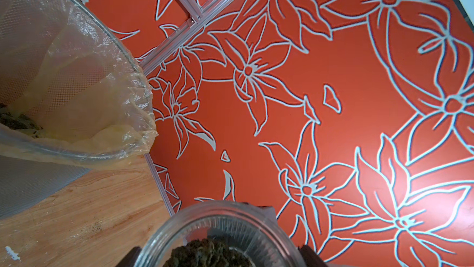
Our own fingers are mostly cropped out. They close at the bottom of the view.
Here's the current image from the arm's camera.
Compared with the jaws, is the yellowish liner near column 50, row 148 on the left or the right?
A) right B) left
Answer: B) left
how far do I still have to push forward to be even with the yellowish liner near column 50, row 148
A) 1.7 in B) 0.8 in C) 0.4 in D) 3.3 in
Answer: D) 3.3 in
Teleop question: on the wrist feed, do I drive up or down to aim at the yellowish liner near column 50, row 148?
A) down B) up
Answer: B) up
